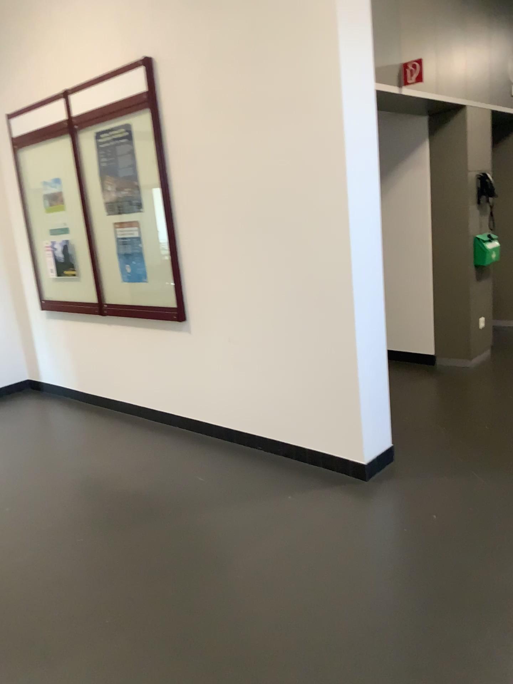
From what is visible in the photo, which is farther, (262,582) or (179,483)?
(179,483)

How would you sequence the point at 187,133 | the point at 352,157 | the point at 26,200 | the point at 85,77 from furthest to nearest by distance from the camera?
the point at 26,200 → the point at 85,77 → the point at 187,133 → the point at 352,157

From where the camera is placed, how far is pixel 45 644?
2.06 metres

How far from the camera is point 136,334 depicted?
4148 mm

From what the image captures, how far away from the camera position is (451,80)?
413 cm

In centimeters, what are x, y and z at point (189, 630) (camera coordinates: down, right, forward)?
(105, -24, 204)

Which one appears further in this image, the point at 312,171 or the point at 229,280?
the point at 229,280

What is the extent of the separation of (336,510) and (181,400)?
157 centimetres

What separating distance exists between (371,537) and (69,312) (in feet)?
10.2

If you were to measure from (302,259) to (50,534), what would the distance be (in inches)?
73.4

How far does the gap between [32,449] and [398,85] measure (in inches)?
133

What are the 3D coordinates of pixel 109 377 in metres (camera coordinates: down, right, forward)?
(0.29, -1.17, 4.50)

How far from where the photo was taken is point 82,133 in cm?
395

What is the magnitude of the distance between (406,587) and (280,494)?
0.93m

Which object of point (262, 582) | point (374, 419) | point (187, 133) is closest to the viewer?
point (262, 582)

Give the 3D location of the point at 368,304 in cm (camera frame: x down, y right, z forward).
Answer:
(-18, 58, 296)

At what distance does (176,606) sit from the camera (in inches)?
85.6

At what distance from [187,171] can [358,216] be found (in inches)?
46.2

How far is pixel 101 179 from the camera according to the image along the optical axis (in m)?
3.96

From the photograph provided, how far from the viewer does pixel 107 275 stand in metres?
4.20

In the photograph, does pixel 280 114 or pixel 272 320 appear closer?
pixel 280 114

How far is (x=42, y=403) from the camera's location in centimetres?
488

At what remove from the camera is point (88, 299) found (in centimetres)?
445
